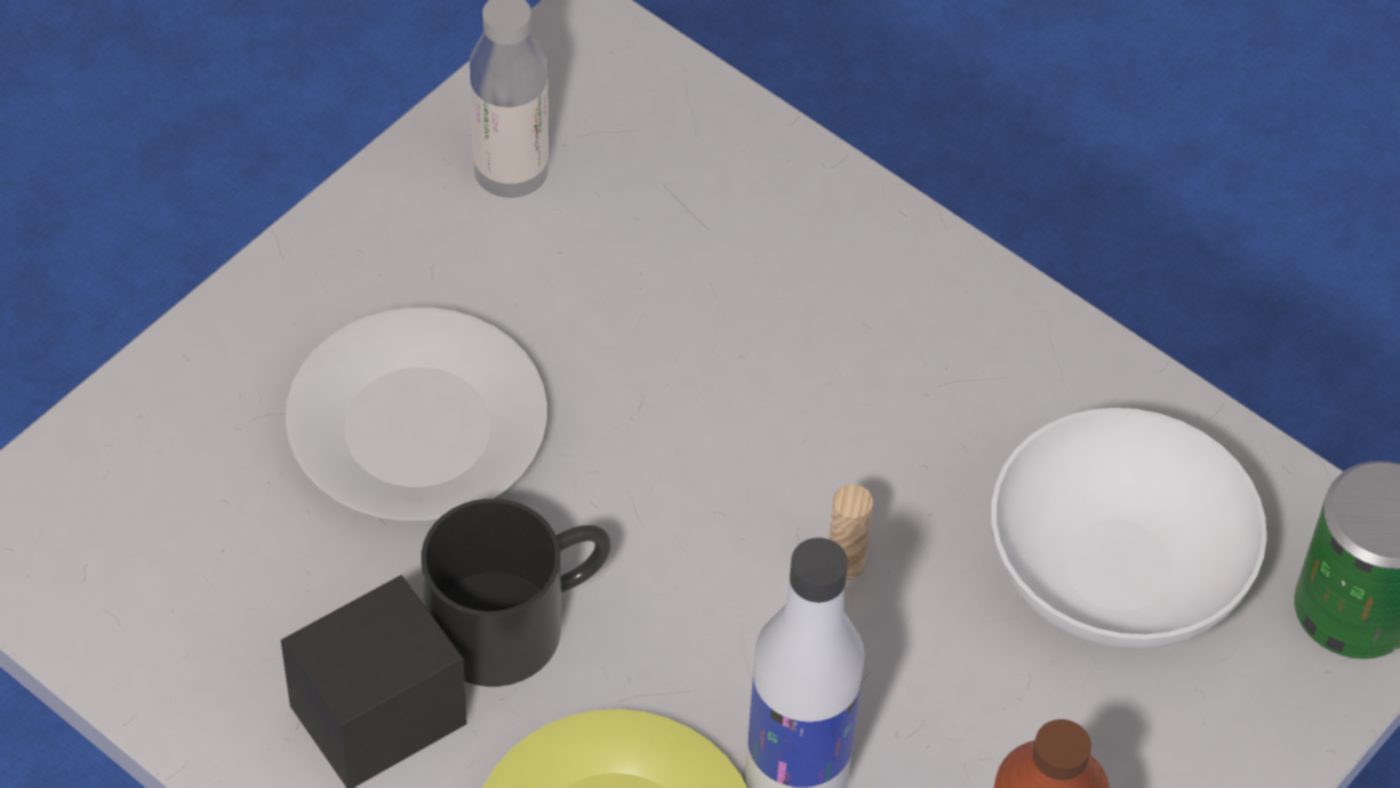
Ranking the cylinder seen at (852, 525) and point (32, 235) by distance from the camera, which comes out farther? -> point (32, 235)
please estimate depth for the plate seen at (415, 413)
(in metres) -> ~2.08 meters
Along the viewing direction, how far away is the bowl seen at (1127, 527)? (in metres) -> ~2.05 meters
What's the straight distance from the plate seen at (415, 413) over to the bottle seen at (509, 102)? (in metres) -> ~0.21 meters
